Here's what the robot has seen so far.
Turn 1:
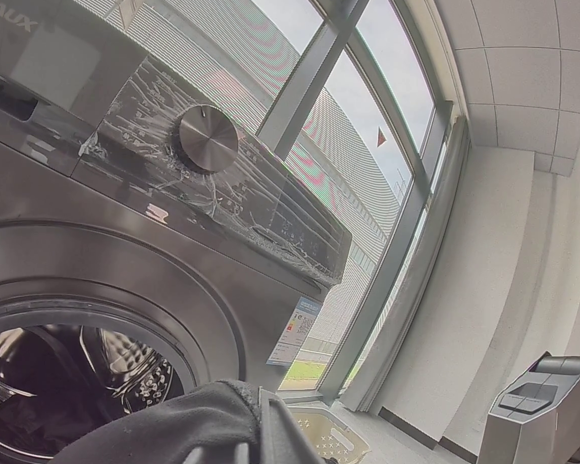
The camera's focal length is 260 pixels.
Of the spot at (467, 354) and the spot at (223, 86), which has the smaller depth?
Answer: The spot at (223, 86) is nearer the lens.
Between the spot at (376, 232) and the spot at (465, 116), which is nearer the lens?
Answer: The spot at (376, 232) is closer to the camera.
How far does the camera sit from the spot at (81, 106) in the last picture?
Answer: About 13.8 cm from the camera.
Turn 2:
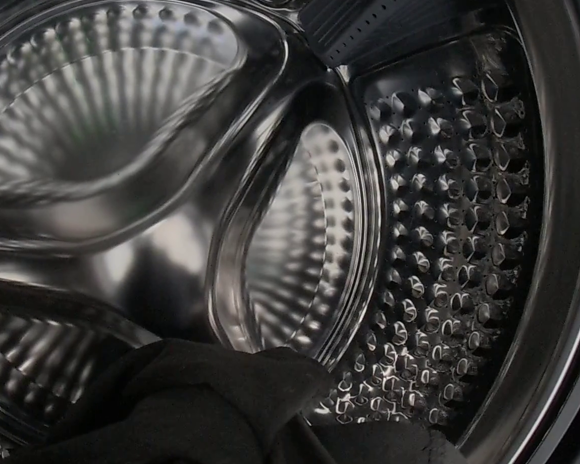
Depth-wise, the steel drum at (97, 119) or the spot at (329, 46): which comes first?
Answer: It looks like the steel drum at (97, 119) is nearer.
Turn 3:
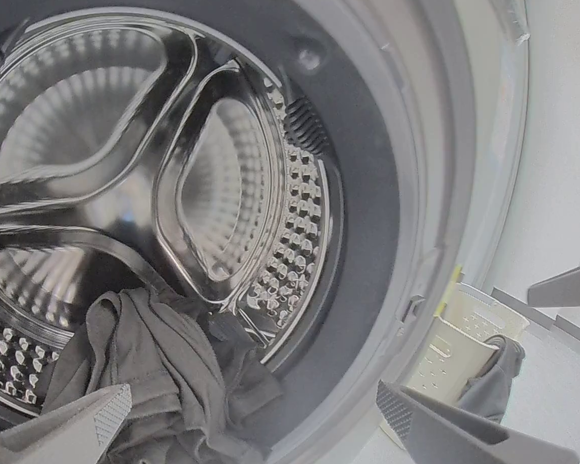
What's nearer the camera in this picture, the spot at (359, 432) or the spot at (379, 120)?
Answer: That would be the spot at (379, 120).
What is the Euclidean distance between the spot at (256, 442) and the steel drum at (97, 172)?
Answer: I'd say 33.2 cm.
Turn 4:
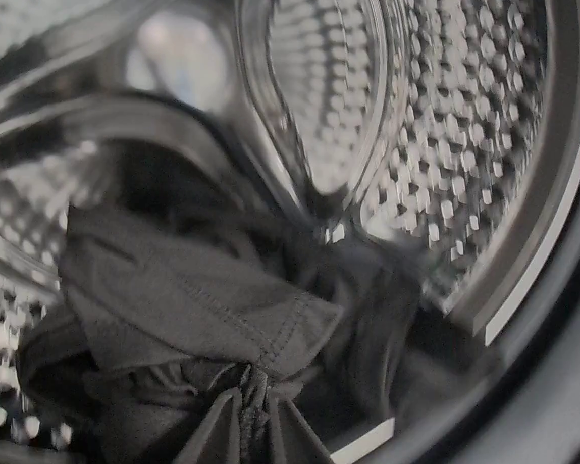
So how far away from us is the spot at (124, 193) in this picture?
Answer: It's about 20.8 cm away.
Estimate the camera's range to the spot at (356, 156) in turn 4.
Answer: Its depth is about 33.7 cm.
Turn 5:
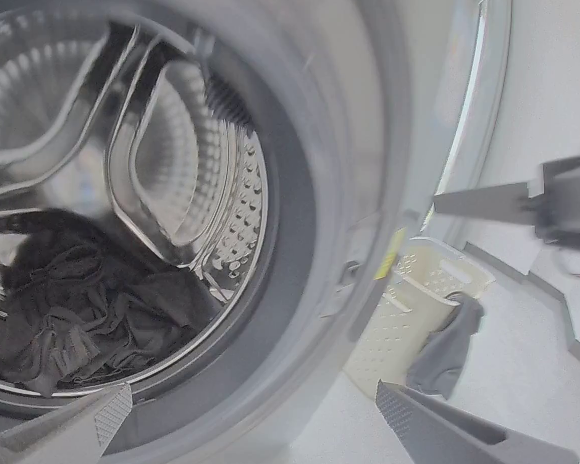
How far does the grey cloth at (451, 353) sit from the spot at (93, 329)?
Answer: Just about 59.5 cm.
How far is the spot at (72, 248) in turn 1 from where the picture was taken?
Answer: Approximately 16.1 cm.
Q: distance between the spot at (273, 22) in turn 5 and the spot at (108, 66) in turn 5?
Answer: Roughly 30.0 cm in a straight line.
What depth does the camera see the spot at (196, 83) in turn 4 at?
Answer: About 17.5 cm.
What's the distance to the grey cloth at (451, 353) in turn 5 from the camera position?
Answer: Depth: 44.5 cm.
